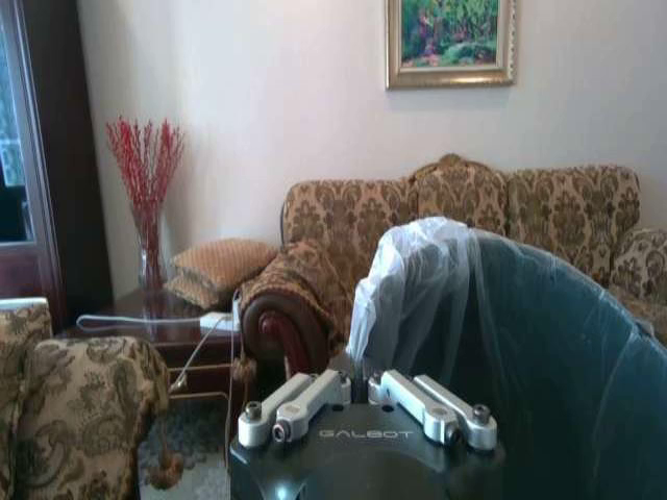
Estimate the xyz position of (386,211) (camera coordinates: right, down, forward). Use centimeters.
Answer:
(27.8, -16.9, 193.0)

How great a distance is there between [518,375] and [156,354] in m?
1.01

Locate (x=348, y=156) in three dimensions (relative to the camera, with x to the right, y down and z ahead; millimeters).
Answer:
(73, -461, 2196)

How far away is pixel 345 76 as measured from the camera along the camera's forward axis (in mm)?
2146

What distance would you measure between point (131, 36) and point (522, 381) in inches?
98.74

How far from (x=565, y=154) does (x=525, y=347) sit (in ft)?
8.15

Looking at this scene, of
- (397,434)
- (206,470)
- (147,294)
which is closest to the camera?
(397,434)

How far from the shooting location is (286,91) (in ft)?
7.00

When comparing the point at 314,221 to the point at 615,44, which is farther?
the point at 615,44

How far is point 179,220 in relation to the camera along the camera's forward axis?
217.2 centimetres

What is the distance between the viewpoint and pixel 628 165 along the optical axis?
7.444ft

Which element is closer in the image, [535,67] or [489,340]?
[489,340]

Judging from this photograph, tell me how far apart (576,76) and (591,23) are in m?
0.26

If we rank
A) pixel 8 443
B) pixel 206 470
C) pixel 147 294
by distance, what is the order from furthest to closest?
pixel 147 294 → pixel 206 470 → pixel 8 443

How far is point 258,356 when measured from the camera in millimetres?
1340

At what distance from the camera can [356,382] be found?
0.20m

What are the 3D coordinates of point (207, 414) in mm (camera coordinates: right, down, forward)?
(-713, 673, 1851)

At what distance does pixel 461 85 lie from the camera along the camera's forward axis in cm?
219.1

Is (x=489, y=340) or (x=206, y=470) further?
(x=206, y=470)

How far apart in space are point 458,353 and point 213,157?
2.14 m

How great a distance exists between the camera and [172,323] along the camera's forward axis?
153.7 centimetres

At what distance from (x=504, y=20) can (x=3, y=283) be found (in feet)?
10.13

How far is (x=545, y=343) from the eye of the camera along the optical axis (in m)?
0.27
